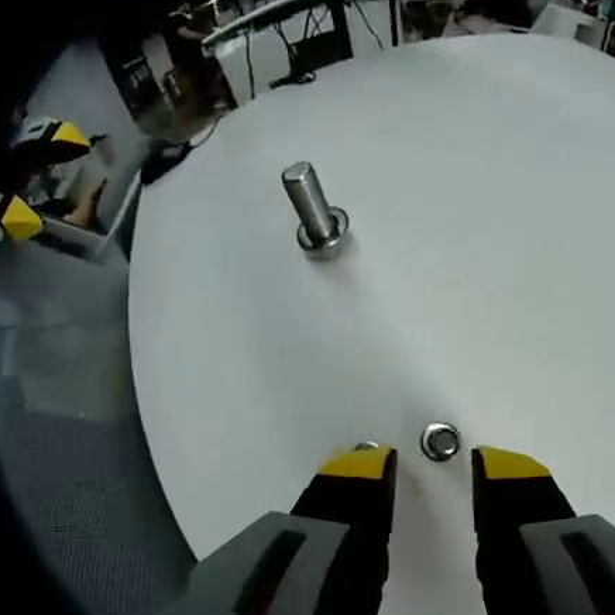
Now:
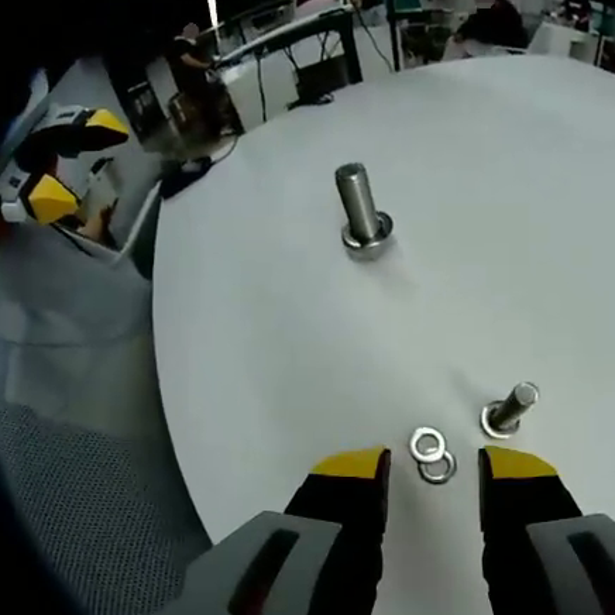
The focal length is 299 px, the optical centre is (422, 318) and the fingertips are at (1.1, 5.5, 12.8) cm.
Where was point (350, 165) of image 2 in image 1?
[297, 165]
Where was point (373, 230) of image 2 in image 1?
[327, 229]
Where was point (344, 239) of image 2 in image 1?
[300, 238]
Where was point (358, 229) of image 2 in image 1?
[312, 228]
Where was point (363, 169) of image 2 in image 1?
[311, 170]
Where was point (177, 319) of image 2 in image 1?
[149, 316]
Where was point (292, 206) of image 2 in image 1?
[258, 198]
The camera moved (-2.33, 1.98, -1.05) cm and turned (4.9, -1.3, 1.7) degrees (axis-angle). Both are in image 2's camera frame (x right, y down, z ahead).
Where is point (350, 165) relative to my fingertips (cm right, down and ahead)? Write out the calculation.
Same point in image 1: (297, 165)
Lens distortion: too large to triangulate
Estimated depth ≈ 15.5 cm
Right of the camera ≈ -4.2 cm
Down from the camera ≈ -8.9 cm
Offset = (right, down, depth) - fingertips = (-4.2, -8.9, 15.5) - (1.1, 5.5, 12.8) = (-5.3, -14.4, 2.7) cm
Between the fingers? no
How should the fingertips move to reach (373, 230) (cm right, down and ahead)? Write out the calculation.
Same point in image 1: (327, 229)
Lens distortion: too large to triangulate
Estimated depth ≈ 18.9 cm
Right of the camera ≈ -3.3 cm
Down from the camera ≈ -5.8 cm
Offset = (right, down, depth) - fingertips = (-3.3, -5.8, 18.9) - (1.1, 5.5, 12.8) = (-4.4, -11.3, 6.1) cm
Between the fingers? no
